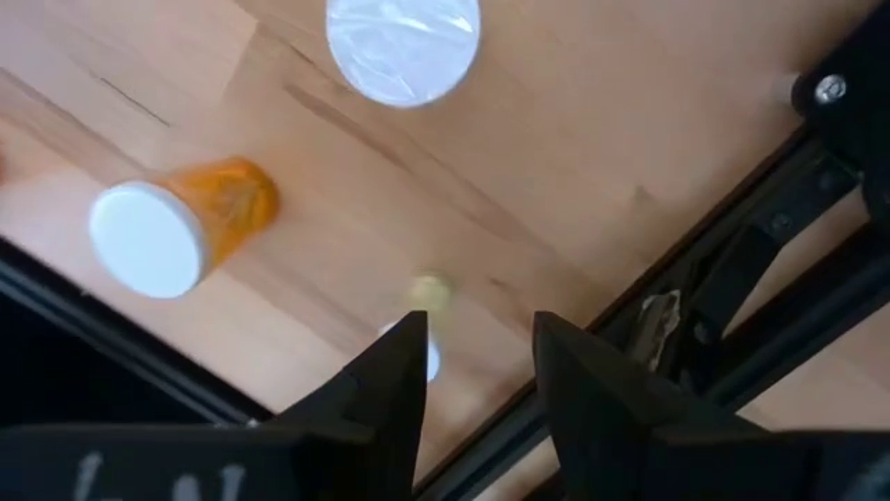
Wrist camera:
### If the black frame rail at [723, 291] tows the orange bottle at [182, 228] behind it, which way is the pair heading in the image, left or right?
right

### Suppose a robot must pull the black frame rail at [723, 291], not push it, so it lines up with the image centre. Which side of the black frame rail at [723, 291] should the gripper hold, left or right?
left

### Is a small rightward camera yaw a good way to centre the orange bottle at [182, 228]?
no

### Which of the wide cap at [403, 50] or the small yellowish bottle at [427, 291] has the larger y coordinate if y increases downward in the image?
the small yellowish bottle

